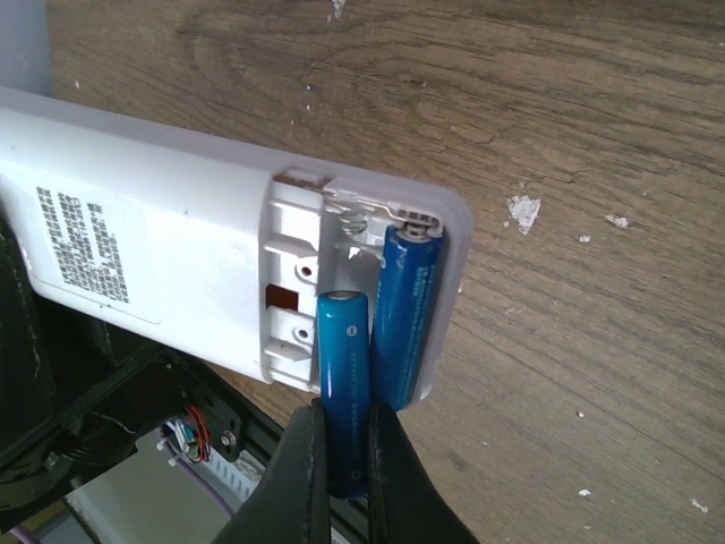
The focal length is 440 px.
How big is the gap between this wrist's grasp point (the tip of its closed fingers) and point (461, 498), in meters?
0.245

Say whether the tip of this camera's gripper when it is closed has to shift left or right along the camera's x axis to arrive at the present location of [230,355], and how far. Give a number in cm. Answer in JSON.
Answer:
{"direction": "left", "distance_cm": 3.1}

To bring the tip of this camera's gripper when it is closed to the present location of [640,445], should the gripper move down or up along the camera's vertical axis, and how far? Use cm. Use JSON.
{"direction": "down", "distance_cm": 5.5}

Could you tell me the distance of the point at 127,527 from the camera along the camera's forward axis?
0.653 metres

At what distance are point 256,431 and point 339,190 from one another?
380mm

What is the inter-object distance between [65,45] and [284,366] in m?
0.485

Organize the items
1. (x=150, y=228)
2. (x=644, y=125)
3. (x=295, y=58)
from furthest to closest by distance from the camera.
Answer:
(x=295, y=58)
(x=644, y=125)
(x=150, y=228)

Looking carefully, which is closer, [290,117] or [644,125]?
[644,125]

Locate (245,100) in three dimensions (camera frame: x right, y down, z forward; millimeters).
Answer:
(-82, -122, 314)

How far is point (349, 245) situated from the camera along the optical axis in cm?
8.3

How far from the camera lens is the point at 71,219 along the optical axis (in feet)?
0.312

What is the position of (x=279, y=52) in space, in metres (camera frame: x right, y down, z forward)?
(-0.053, -0.144, 0.288)

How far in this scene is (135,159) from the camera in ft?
0.280

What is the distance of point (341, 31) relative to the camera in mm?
259

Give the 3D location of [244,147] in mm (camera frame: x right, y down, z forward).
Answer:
(-23, -25, 88)

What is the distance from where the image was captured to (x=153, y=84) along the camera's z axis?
1.199 feet

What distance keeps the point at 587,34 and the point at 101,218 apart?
8.17 inches

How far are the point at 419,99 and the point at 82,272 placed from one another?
0.196 metres

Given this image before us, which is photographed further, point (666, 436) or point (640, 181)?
point (666, 436)

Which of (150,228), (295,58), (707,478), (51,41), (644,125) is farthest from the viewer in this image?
(51,41)

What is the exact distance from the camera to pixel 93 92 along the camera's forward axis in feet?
1.372

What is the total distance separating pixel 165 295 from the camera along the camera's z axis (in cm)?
9.6

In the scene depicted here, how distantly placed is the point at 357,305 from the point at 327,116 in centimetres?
22.3

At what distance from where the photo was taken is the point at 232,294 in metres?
0.089

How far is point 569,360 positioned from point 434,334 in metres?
0.180

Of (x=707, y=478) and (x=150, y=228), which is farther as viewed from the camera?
(x=707, y=478)

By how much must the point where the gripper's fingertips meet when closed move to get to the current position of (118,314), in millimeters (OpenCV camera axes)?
(-60, -24, 11)
